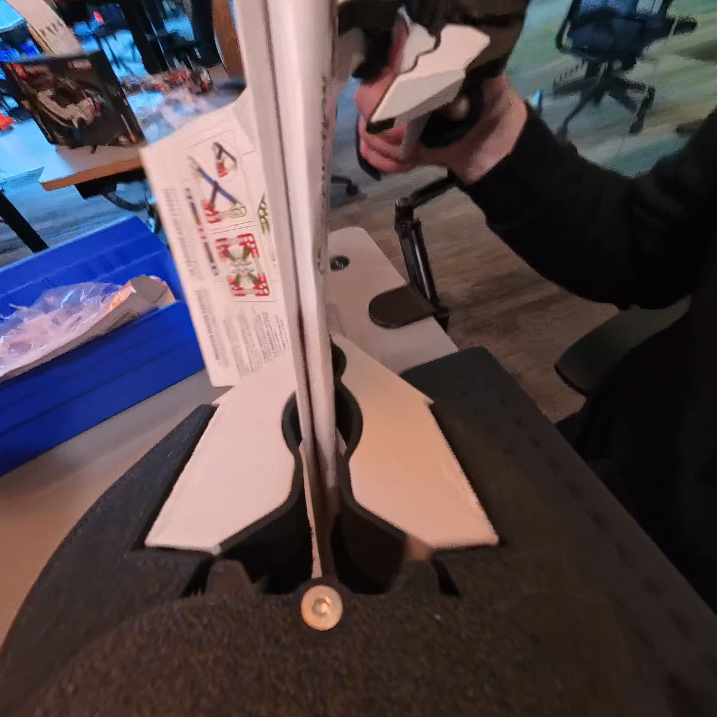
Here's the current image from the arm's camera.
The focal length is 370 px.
Distance of the point at (94, 430) from the lens, in millimetres? Digits only.
367
How far does the camera sit from the point at (411, 394), in millimetres? Digits only.
100
Any idea how far the point at (94, 430) is from the point at (327, 98), in millimetres? Digits only.
427
Determine the additional camera distance of the point at (372, 316) over the point at (327, 98). Give it in millimetres. Digits only.
366
The point at (461, 204) is how far from the camera, in millimetres? Digits only.
2106
Which is nearer to the camera, would you say: the point at (53, 284) or the point at (584, 150)?
point at (53, 284)
Report the point-to-point distance between the point at (411, 394) and the point at (372, 316). Give it in millimetres. Digits only.
337
